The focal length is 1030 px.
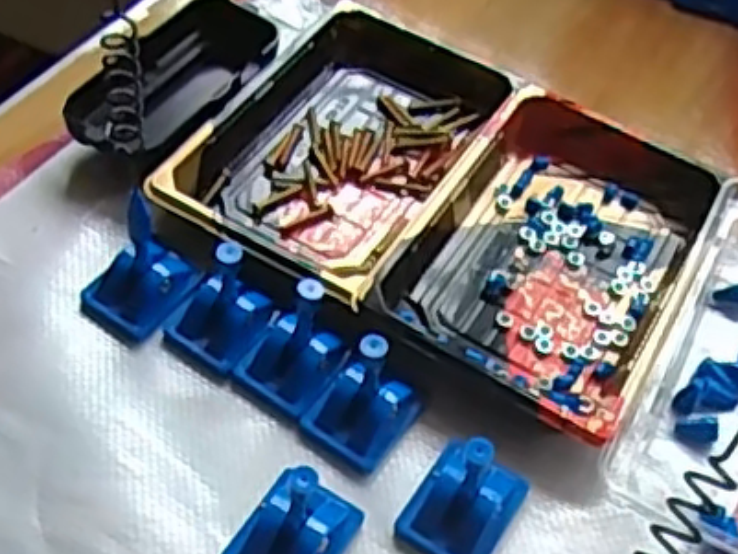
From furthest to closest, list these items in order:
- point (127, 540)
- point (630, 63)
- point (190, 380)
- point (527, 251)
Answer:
point (630, 63)
point (527, 251)
point (190, 380)
point (127, 540)

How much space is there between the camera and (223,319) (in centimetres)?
41.0

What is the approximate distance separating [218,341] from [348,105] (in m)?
0.15

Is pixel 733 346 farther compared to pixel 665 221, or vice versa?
pixel 665 221

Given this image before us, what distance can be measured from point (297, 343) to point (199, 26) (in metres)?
0.20

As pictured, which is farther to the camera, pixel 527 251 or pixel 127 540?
pixel 527 251

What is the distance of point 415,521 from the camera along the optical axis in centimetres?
36.8

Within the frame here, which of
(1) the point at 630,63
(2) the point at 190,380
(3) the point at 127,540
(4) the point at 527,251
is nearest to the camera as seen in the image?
(3) the point at 127,540

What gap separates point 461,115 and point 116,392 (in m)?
0.22

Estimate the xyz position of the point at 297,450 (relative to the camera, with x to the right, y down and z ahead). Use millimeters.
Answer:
(-27, 66, 391)

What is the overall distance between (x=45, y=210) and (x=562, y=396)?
0.24 meters

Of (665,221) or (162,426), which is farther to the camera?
(665,221)

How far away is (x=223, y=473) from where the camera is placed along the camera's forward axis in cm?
38.0

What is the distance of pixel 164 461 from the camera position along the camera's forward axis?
0.38 meters

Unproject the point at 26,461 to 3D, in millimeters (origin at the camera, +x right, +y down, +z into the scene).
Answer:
(-126, 68, 377)

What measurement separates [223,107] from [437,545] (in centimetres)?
22.4

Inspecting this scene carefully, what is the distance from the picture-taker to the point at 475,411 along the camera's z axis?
403 millimetres

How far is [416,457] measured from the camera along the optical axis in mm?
393

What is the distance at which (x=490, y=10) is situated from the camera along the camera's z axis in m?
0.57

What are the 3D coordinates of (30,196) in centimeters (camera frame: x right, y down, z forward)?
(-15.2, -3.6, 45.7)

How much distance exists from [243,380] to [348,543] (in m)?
0.08

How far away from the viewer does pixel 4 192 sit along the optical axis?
0.46 metres

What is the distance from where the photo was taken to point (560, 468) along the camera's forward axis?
0.39 meters
